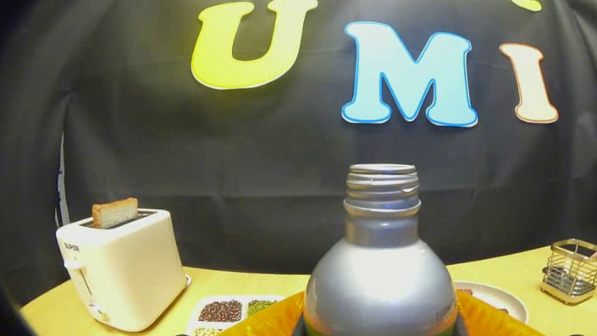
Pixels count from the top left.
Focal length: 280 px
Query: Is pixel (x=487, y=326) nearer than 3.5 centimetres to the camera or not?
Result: No.
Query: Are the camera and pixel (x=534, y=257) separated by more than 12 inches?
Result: Yes.
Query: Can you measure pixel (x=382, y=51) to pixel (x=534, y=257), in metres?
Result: 0.658 metres.
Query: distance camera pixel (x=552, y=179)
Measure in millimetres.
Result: 524 millimetres.
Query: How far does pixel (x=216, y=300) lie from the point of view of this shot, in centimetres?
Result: 39.2 centimetres.
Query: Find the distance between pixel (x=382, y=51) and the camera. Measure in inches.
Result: 22.4 inches.
